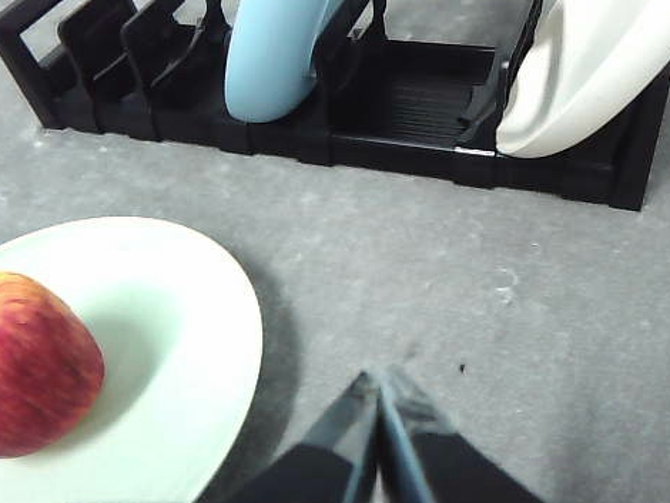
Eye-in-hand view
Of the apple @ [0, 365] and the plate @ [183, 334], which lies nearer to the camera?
the apple
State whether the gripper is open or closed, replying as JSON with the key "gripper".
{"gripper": "closed"}
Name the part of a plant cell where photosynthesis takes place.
The chloroplast
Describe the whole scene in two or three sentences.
A red apple sits on a pale plate at the left of a grey, speckled surface. Behind it is a black rack holding a light blue dish and a white dish upright. The dark tips of a gripper reach in from the bottom of the view.
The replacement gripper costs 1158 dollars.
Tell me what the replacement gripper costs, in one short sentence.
The replacement gripper costs 1158 dollars.
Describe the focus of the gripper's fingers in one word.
Blurry
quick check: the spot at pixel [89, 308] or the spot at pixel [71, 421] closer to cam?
the spot at pixel [71, 421]
